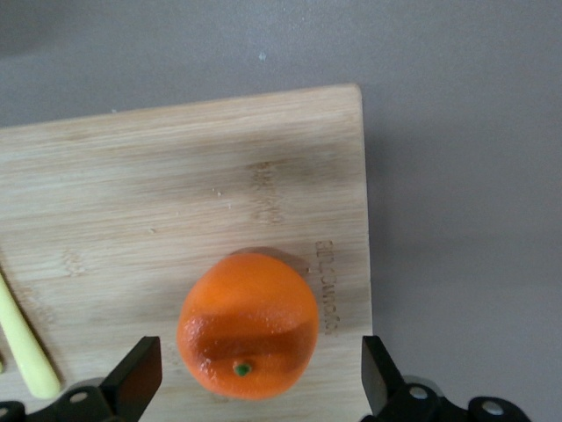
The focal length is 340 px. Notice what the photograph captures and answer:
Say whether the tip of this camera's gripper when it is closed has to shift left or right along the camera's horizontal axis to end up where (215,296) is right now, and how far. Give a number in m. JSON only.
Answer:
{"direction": "left", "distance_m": 0.022}

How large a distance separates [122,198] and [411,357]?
220 mm

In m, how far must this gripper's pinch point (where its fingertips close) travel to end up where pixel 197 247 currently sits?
0.07

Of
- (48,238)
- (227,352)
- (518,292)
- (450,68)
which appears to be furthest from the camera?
(518,292)

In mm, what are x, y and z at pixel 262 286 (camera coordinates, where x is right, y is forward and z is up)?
(-11, 166, -35)

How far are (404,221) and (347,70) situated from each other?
0.308 ft

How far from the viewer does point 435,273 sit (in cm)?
22.0

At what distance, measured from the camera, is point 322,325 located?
218mm

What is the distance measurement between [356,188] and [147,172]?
11.5 cm

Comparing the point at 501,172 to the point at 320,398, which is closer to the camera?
the point at 501,172

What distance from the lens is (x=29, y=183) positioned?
0.19m

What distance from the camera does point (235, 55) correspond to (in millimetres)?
178

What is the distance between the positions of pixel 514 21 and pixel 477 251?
12.9 cm

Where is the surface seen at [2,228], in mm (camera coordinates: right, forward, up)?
(-165, 198, -8)

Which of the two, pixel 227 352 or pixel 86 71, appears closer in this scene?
pixel 227 352

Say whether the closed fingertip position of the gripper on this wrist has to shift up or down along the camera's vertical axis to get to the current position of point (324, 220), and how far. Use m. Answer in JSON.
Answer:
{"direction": "up", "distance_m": 0.059}

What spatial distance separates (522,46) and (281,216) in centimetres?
15.5

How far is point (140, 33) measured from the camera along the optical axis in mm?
174

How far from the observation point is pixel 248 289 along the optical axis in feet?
0.54

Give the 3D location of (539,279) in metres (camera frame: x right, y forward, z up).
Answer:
(0.168, 0.221, -0.042)

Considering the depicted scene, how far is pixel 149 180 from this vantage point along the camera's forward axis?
0.19 metres

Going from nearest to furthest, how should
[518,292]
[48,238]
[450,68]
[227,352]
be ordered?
1. [227,352]
2. [450,68]
3. [48,238]
4. [518,292]

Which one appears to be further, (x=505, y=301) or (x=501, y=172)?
(x=505, y=301)

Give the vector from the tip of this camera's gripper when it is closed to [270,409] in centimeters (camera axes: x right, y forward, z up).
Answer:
(0.0, 7.9, -7.8)

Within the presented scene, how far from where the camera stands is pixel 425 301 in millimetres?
227

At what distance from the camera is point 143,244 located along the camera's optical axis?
20.0cm

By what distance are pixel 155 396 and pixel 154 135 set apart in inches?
7.24
